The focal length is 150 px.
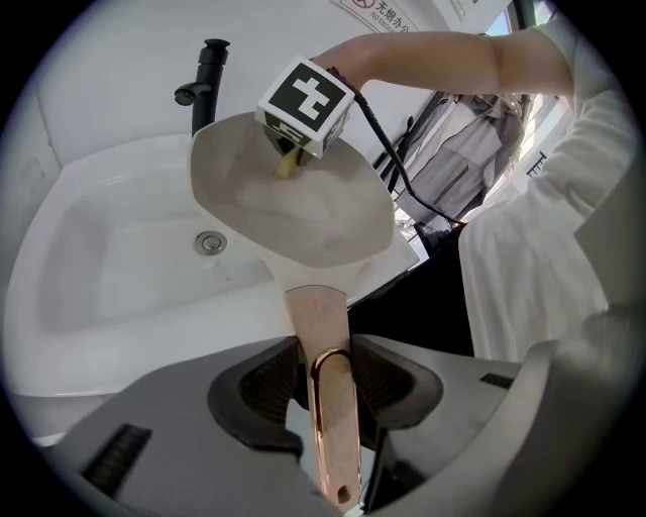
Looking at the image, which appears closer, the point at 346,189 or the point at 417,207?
the point at 346,189

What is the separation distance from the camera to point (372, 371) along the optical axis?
2.71 inches

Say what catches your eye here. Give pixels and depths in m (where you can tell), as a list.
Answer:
- black tap [208, 77]
- round metal drain [210, 241]: 0.254 m

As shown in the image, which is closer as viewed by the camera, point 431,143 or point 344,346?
point 344,346

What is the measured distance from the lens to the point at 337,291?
0.410 ft

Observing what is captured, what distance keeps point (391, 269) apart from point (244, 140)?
1.085ft

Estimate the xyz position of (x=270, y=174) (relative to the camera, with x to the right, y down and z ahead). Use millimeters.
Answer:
(-103, -159, 257)

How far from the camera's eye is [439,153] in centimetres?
43.5

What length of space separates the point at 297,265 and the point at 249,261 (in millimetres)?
184

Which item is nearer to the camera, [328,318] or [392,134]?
[328,318]

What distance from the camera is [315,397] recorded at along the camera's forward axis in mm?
86

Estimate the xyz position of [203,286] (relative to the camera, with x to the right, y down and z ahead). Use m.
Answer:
(-0.200, 0.046, 0.211)

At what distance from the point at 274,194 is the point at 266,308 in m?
0.197

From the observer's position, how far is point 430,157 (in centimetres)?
48.9

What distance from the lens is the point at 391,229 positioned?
0.228 meters

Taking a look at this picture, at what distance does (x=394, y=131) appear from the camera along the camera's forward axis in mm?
400

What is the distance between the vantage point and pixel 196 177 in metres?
0.112

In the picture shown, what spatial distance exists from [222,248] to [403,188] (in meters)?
0.767
